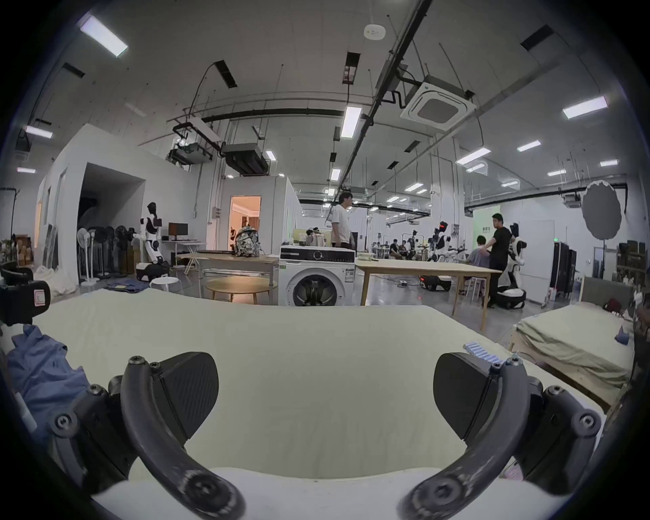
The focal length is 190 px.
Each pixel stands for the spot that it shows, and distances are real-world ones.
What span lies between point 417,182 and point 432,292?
4.974 meters

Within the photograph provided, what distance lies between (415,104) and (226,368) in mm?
3819

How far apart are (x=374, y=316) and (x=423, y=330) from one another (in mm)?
249

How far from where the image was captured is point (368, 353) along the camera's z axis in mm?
556

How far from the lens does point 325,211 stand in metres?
8.412

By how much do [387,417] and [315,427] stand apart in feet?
0.482

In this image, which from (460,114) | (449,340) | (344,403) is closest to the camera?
(344,403)

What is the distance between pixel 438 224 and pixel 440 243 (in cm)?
273.3

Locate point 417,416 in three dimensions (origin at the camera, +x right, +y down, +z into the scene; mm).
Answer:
(195, 327, 284)

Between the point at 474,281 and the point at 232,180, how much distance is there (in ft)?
25.294

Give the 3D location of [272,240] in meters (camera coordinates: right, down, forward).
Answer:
(-1.763, -0.659, 6.338)

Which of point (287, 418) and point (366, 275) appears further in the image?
point (366, 275)

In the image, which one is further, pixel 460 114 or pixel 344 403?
pixel 460 114

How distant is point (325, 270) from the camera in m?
1.477

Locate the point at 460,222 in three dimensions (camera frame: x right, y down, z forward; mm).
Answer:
(4787, -1334, 5643)

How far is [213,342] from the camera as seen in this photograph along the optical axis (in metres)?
0.523

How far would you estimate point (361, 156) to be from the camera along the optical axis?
817.3 cm

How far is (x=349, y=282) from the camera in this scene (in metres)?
1.502

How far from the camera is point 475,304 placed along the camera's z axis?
279.5 centimetres

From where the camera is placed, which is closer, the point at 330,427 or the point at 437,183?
the point at 330,427

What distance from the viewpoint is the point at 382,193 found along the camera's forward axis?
8.367 m

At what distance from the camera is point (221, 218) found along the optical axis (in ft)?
20.046

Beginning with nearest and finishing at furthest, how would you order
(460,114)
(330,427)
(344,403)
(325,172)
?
(330,427) < (344,403) < (460,114) < (325,172)
